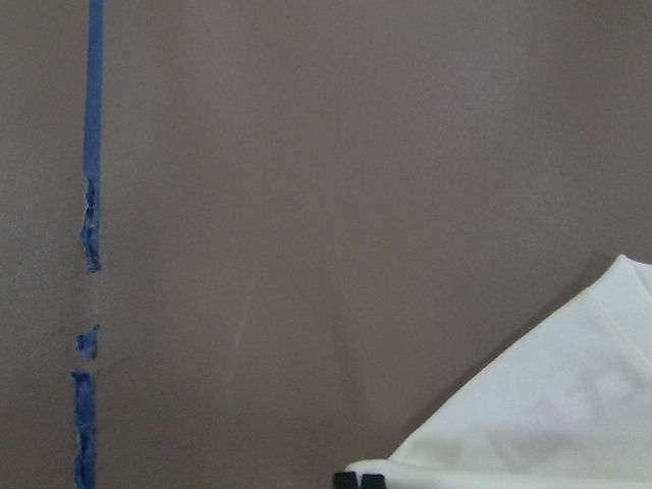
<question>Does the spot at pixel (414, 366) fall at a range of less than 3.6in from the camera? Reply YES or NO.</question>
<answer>NO.</answer>
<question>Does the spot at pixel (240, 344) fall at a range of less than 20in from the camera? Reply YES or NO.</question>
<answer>YES.</answer>
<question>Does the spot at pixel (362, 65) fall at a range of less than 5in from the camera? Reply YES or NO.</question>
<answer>NO.</answer>
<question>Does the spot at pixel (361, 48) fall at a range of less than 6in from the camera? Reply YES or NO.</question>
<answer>NO.</answer>
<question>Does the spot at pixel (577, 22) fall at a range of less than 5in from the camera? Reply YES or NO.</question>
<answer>NO.</answer>
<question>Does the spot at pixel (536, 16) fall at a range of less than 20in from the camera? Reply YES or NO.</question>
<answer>YES.</answer>
